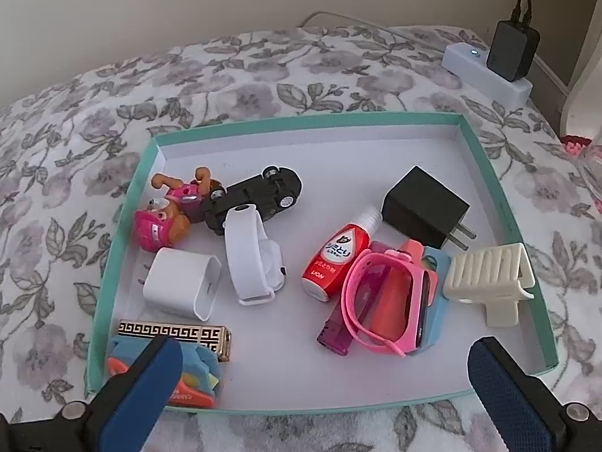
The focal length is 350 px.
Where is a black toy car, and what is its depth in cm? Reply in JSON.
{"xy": [274, 191], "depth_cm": 24.8}
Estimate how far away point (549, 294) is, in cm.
21.8
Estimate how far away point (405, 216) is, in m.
0.235
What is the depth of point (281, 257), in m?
0.244
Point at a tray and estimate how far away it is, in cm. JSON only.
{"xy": [349, 161], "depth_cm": 29.4}
